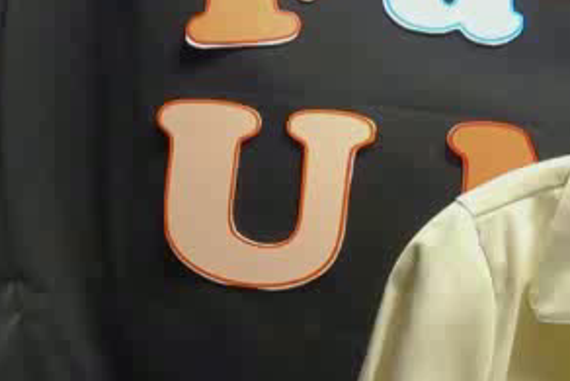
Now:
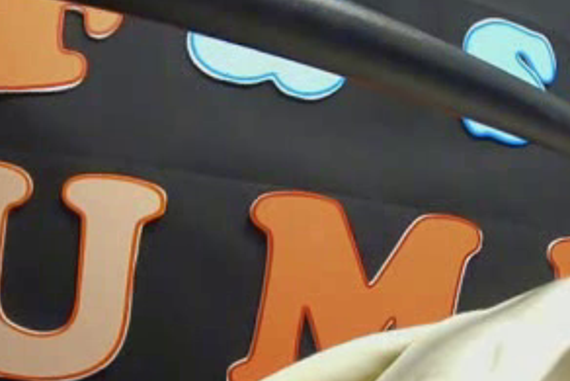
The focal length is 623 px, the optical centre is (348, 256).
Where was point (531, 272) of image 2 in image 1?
out of view
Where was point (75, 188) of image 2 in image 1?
[297, 122]
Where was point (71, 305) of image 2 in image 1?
[294, 220]
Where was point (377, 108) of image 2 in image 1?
[557, 51]
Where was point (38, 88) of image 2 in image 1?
[259, 43]
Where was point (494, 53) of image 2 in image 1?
out of view
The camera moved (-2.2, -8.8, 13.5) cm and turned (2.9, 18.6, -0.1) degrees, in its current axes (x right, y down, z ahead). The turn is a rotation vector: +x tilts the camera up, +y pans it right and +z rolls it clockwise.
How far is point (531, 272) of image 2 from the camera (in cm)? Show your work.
In image 1: out of view, so can't triangulate
Depth ≈ 104.0 cm
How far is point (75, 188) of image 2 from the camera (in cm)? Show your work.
In image 1: (297, 122)
Lens distortion: too large to triangulate
Depth ≈ 78.0 cm
